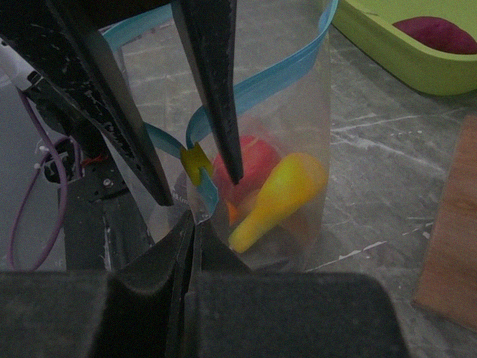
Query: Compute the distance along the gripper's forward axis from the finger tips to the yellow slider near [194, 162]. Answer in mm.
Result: 9 mm
